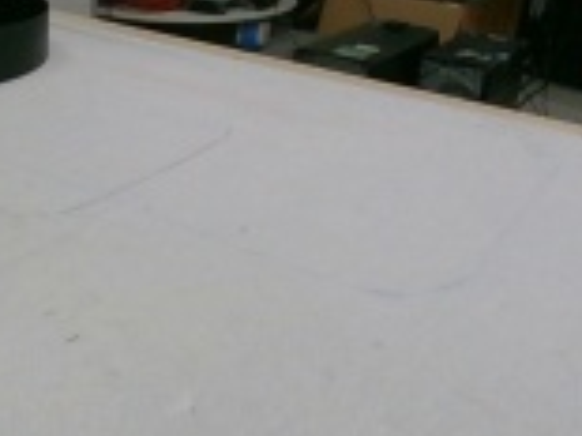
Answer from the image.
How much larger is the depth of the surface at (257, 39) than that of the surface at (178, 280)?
107.8 in
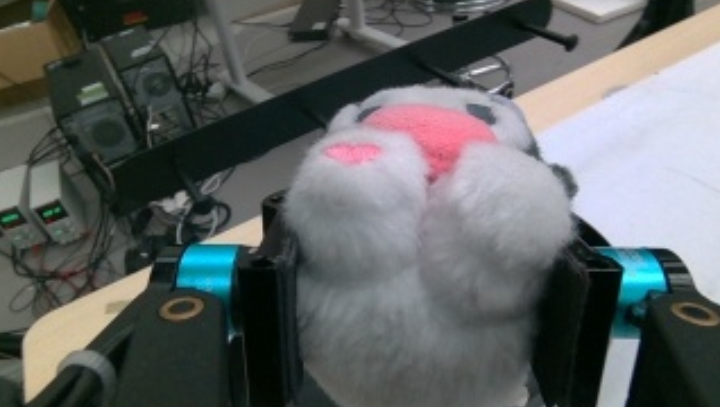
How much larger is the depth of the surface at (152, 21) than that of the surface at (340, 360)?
94.0 in
